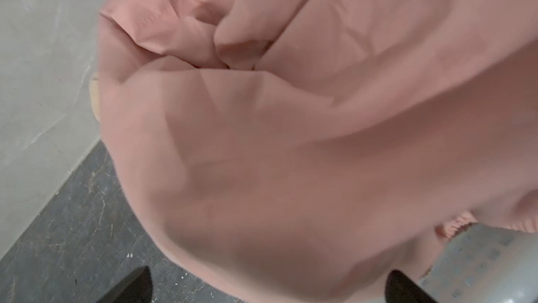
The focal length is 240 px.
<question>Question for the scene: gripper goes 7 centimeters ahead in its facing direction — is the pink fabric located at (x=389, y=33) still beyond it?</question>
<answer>yes</answer>
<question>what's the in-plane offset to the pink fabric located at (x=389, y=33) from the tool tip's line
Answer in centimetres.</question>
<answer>6.9 centimeters right, then 7.7 centimeters up</answer>
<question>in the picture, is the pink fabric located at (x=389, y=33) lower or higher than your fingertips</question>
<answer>higher</answer>
